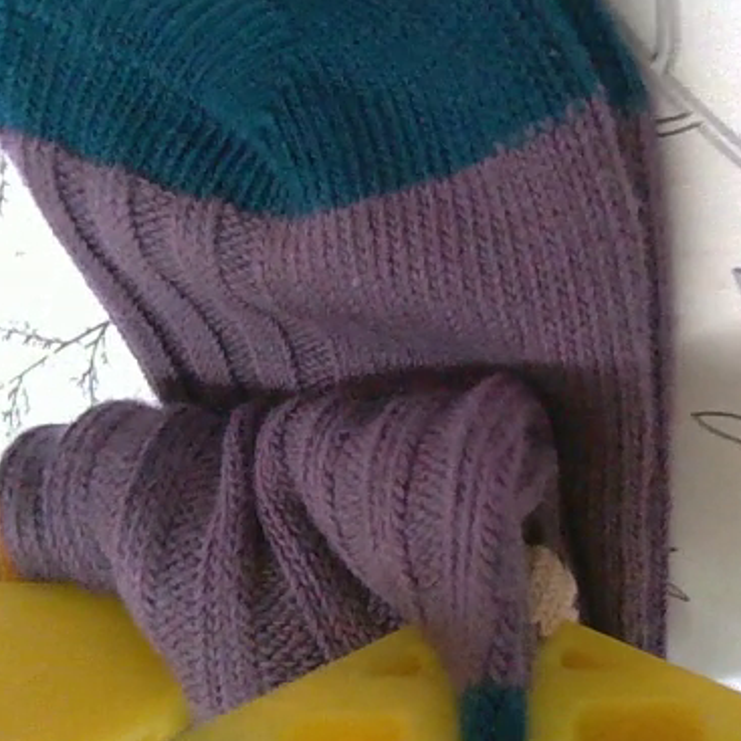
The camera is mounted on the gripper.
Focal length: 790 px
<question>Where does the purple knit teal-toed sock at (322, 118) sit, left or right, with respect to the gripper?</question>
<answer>From what I can see, left.</answer>
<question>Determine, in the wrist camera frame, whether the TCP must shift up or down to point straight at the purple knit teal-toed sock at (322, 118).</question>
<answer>Direction: up.</answer>
